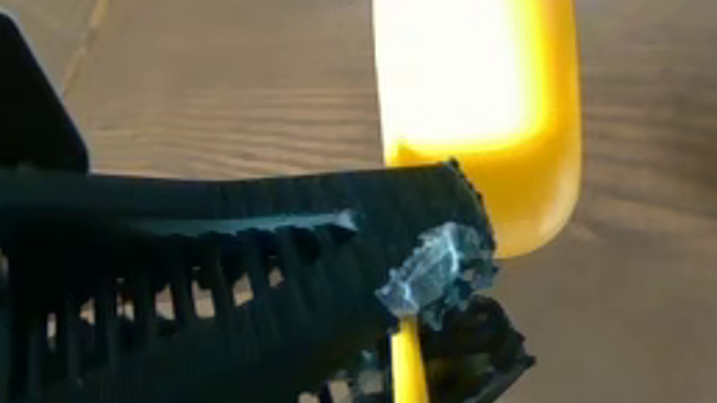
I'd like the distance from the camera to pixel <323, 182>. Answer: 11.5 cm
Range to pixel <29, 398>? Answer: 8.9 cm
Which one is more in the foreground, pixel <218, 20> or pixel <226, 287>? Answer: Pixel <226, 287>
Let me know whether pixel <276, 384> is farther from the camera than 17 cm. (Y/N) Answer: N
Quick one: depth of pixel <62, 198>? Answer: 11.6 cm
